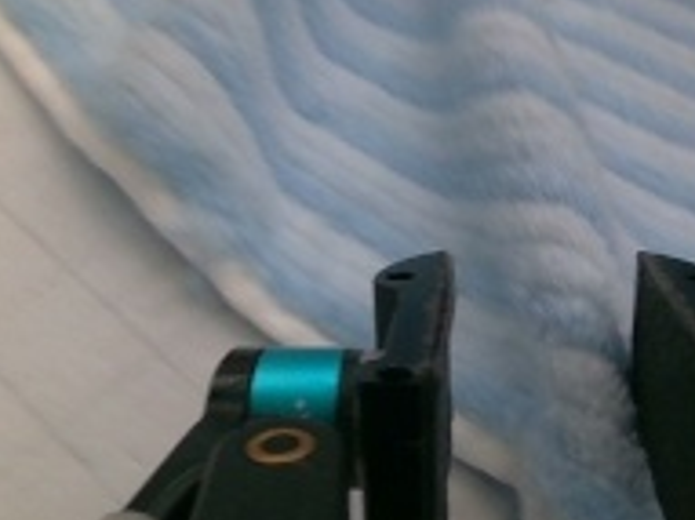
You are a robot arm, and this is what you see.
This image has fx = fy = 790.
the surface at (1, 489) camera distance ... 120 mm
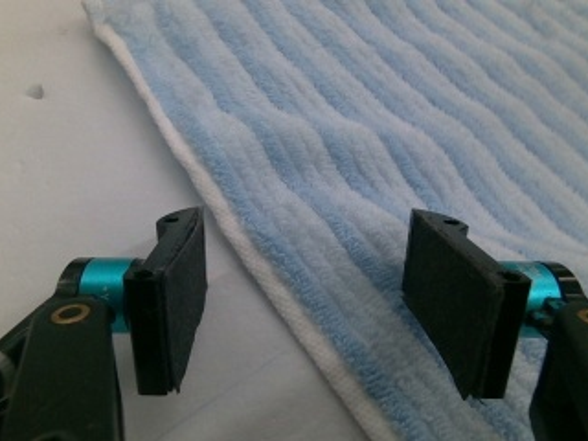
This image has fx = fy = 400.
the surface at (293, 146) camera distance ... 131 mm
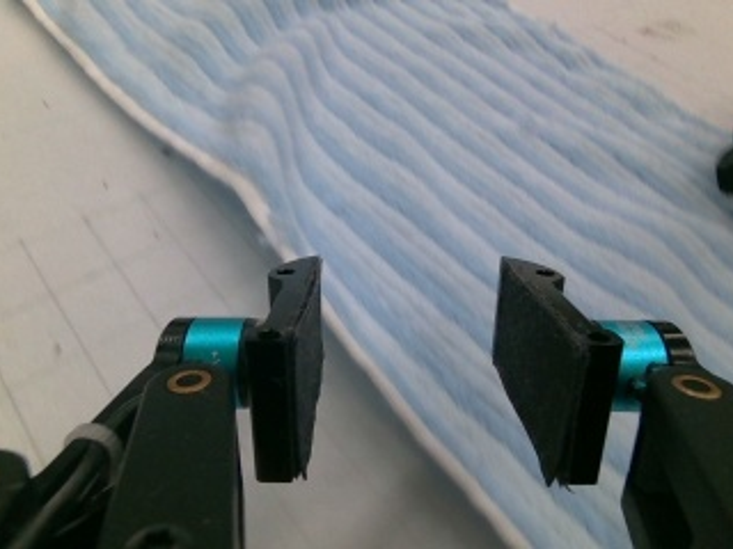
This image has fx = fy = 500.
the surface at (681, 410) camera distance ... 63 mm
